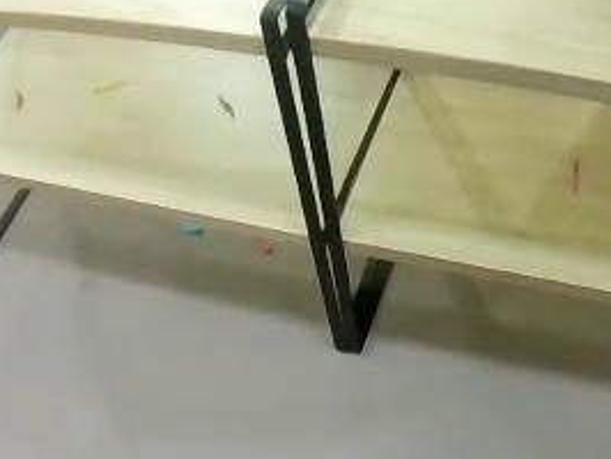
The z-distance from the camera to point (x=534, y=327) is 27.3 in.
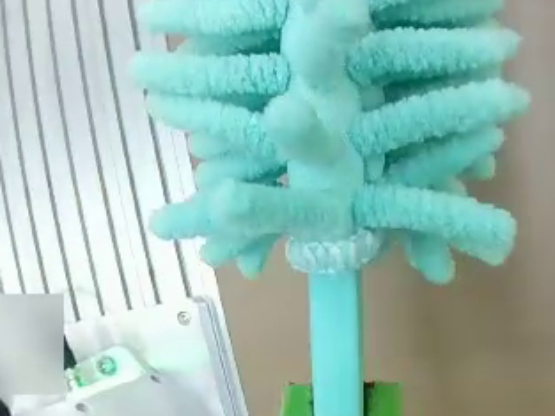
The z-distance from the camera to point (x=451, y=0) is 4.2 in.
